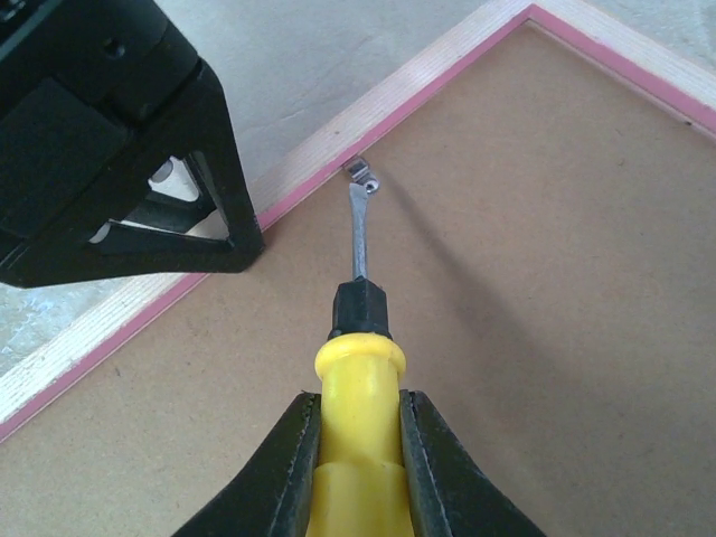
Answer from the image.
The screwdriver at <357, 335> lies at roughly 87 millimetres from the camera.
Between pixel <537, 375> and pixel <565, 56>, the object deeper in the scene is pixel <565, 56>.
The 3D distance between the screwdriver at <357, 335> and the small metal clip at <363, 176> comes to 99 millimetres.
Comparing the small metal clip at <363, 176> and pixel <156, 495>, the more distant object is the small metal clip at <363, 176>.
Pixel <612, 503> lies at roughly 124 millimetres from the camera.
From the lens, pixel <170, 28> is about 85 millimetres away.
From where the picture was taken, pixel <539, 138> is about 170 millimetres away.
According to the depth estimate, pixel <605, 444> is 130 millimetres from the camera.
